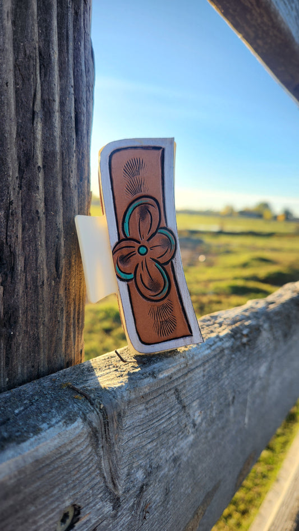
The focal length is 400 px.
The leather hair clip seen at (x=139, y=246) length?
approx. 100 mm
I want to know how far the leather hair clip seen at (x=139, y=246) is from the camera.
approx. 185 mm
